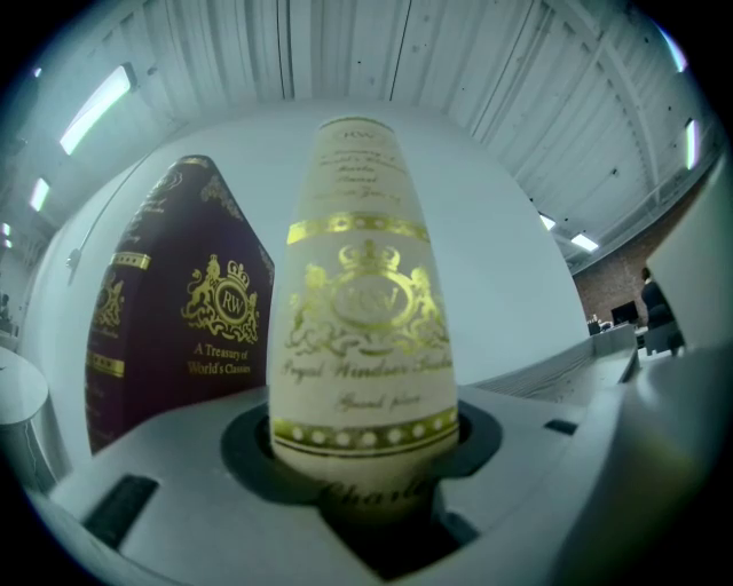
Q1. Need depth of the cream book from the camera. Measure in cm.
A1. 5.1 cm

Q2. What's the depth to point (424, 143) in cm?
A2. 48.6 cm

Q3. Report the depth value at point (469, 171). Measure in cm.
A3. 45.0 cm

